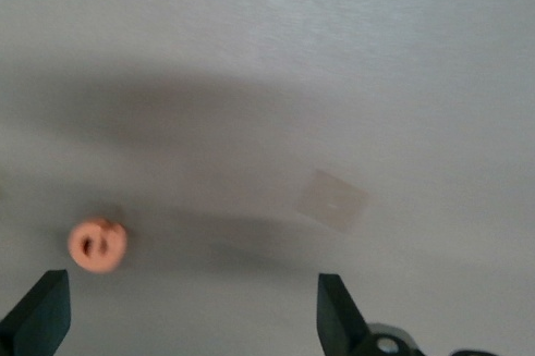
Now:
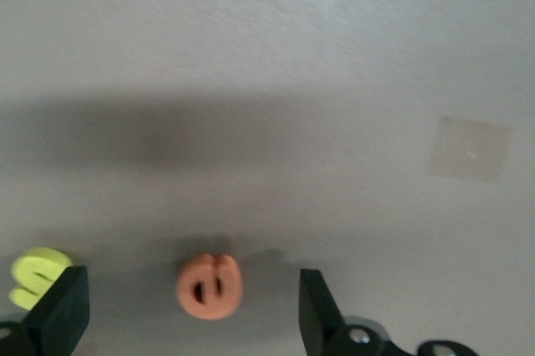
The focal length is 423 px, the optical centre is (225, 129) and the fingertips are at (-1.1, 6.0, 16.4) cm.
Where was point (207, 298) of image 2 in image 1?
[92, 253]
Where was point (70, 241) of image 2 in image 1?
out of view
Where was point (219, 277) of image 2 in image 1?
[106, 239]
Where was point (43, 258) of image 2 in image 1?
out of view
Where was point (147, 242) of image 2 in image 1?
[58, 194]
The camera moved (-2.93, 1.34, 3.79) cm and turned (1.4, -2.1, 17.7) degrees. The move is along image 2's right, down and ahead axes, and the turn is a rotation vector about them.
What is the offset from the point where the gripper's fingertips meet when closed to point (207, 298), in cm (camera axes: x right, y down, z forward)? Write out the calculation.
Match in image 1: (92, 253)
Lens distortion: small
Without the rotation = (92, 253) rotated by (-1.4, 2.1, -17.7) degrees = (153, 295)
Shift in x = 153 - 207 = -54 px
Pixels from centre = 153 - 225 = -72 px
Depth = (focal length * move right - pixels from centre * move ahead) / shift = (423 * (-2.93) - (-72) * 3.79) / (-54) = (-1239.39 - (-272.88)) / (-54) = -966.51 / (-54) = 17.9 cm
Right of the camera = (x - centre x) * depth / focal length = (207 - 225) * 17.9 / 423 = -0.8 cm
Down from the camera = (y - centre y) * depth / focal length = (298 - 129) * 17.9 / 423 = 7.2 cm
From the fingertips = (right, down, depth) - fingertips = (-0.8, 7.2, 17.9) - (-1.1, 6.0, 16.4) = (0.3, 1.2, 1.5) cm
Is that point where the fingertips would close? maybe
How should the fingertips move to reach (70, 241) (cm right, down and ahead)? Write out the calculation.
Match in image 1: out of view, so can't triangulate
Estimated depth: about 17.7 cm
Right of the camera = (x - centre x) * depth / focal length = (70 - 225) * 17.7 / 423 = -6.5 cm
Down from the camera = (y - centre y) * depth / focal length = (241 - 129) * 17.7 / 423 = 4.7 cm
From the fingertips = (right, down, depth) - fingertips = (-6.5, 4.7, 17.7) - (-1.1, 6.0, 16.4) = (-5.4, -1.3, 1.3) cm
Is that point where the fingertips would close? no
